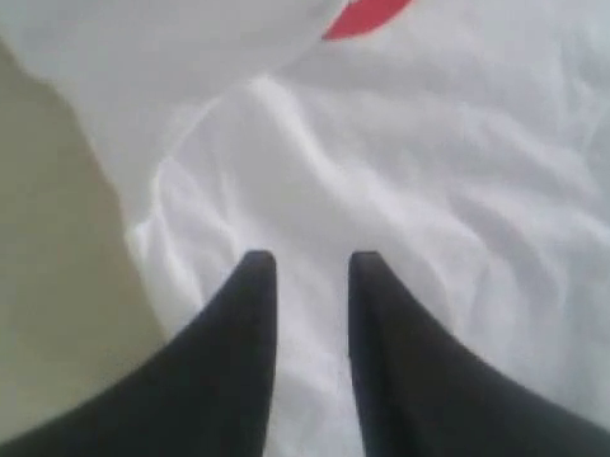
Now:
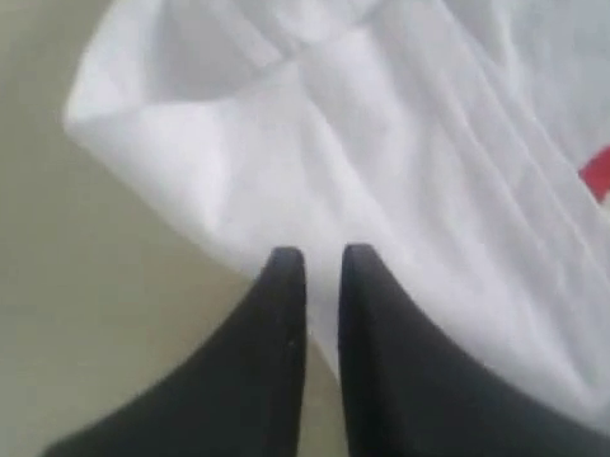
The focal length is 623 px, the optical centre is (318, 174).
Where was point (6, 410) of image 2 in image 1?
out of view
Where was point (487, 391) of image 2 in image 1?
on the gripper
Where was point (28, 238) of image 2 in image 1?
out of view
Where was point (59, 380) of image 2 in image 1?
out of view
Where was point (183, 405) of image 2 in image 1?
on the gripper
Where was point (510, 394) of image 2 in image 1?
on the gripper
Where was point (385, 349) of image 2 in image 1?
on the gripper
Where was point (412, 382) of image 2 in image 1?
on the gripper
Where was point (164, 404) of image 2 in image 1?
on the gripper
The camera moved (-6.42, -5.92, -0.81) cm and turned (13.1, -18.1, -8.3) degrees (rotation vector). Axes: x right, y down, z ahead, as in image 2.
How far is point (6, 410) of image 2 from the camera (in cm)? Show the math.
In image 1: out of view, so can't triangulate
Depth ≈ 19.5 cm
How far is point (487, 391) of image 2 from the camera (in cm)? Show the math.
In image 1: it moves with the camera, so can't triangulate
Depth ≈ 7.8 cm
